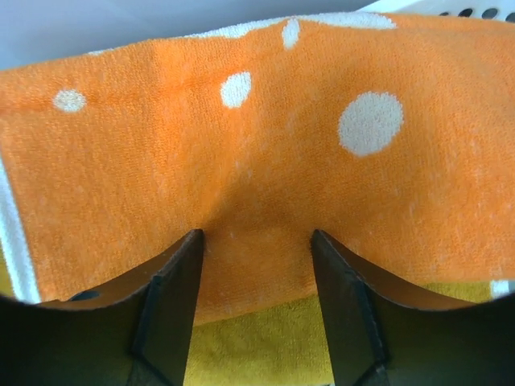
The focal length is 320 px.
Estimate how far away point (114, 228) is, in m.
0.145
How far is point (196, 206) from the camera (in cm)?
14.7
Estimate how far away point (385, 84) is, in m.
0.141
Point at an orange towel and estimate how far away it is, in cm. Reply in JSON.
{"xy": [358, 126], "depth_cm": 14.3}
